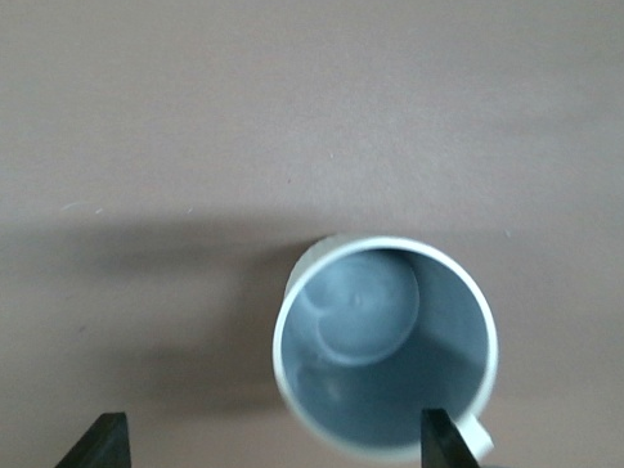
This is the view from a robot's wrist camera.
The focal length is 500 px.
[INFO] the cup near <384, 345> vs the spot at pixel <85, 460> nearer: The spot at pixel <85, 460>.
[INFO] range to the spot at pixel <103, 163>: 27 centimetres.
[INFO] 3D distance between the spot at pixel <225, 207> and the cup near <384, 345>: 12 centimetres.
